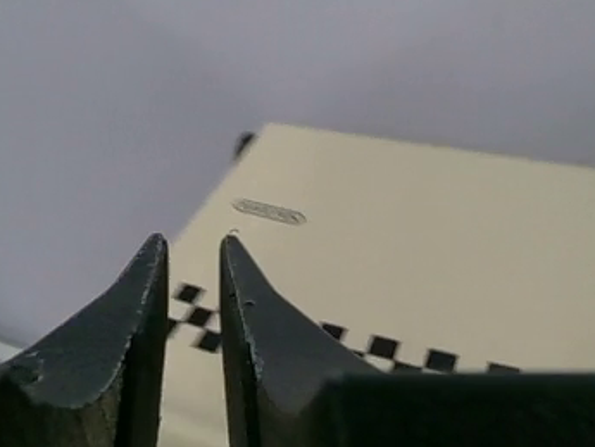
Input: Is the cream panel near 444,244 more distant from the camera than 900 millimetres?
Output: Nope.
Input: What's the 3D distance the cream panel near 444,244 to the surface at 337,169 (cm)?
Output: 9.3
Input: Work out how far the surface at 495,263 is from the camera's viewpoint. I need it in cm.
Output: 36.5
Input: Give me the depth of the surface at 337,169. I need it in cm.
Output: 43.9
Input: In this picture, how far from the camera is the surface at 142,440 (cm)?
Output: 9.5
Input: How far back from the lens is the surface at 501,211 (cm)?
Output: 40.0
